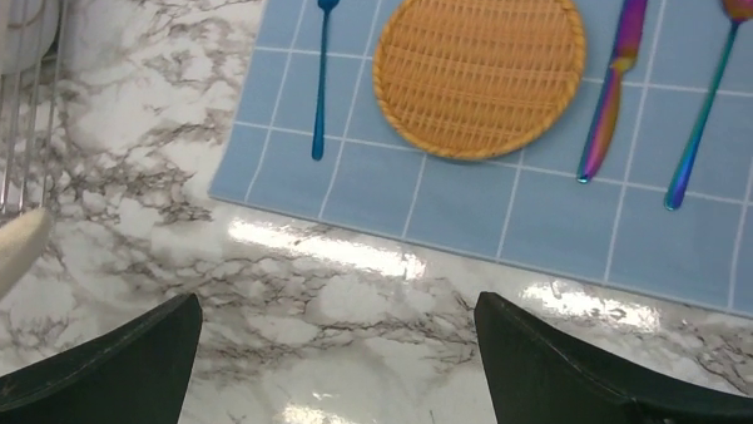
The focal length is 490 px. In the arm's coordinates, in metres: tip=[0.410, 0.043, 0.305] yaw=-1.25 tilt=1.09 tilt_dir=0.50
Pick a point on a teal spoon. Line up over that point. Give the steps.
Teal spoon: at (734, 10)
Going straight down, the gripper lands at: (455, 322)
Gap right in the image ≈ 0.226 m
Gap up in the image ≈ 0.230 m
Image right, in the arm's axes = (cos(yaw), sin(yaw)) = (cos(-1.25), sin(-1.25)) = (0.315, -0.949)
Image up, in the arm's axes = (-sin(yaw), cos(yaw)) = (0.949, 0.315)
Move = gap right × image right + gap up × image up = 0.226 × (0.315, -0.949) + 0.230 × (0.949, 0.315) = (0.289, -0.142) m
Goal = tip + move = (0.410, 0.043) + (0.289, -0.142) = (0.699, -0.099) m
Distance to move = √(0.289² + (-0.142)²) = 0.322 m
Lined up to begin with (within 0.02 m)? 0.322 ≥ 0.02, so no
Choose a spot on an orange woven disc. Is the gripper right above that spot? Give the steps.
Orange woven disc: at (481, 54)
Going straight down, the gripper lands at: (455, 322)
Gap right in the image ≈ 0.037 m
Gap up in the image ≈ 0.231 m
Image right, in the arm's axes = (cos(yaw), sin(yaw)) = (cos(-1.25), sin(-1.25)) = (0.315, -0.949)
Image up, in the arm's axes = (-sin(yaw), cos(yaw)) = (0.949, 0.315)
Move = gap right × image right + gap up × image up = 0.037 × (0.315, -0.949) + 0.231 × (0.949, 0.315) = (0.231, 0.038) m
Goal = tip + move = (0.410, 0.043) + (0.231, 0.038) = (0.641, 0.081) m
Distance to move = √(0.231² + 0.038²) = 0.234 m
Lined up (within 0.02 m)? 0.234 ≥ 0.02, so no
